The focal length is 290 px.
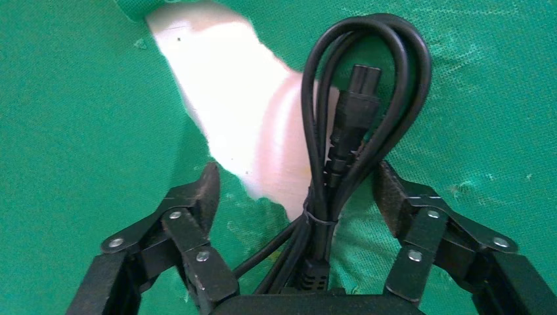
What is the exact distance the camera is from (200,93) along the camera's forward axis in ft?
0.596

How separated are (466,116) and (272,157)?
10.8 centimetres

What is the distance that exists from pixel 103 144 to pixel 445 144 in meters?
0.231

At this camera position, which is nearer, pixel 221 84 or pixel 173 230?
pixel 173 230

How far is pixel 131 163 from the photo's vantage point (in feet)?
0.699

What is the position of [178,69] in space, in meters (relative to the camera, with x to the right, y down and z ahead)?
(-0.064, -0.058, 0.181)

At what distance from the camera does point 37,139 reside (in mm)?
234

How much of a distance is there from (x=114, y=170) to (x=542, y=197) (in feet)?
0.903

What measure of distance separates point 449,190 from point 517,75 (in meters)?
0.065

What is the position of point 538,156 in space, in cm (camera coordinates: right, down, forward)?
(13.2, -0.2, 14.4)

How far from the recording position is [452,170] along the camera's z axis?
156 mm

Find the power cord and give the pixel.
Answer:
[358, 125]

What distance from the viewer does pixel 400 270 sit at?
8.4cm

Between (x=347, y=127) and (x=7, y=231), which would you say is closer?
(x=347, y=127)

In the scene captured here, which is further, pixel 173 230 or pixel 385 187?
pixel 385 187

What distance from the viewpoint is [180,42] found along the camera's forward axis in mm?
175

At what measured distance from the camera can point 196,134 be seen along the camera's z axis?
191 mm

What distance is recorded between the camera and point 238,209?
7.85 inches
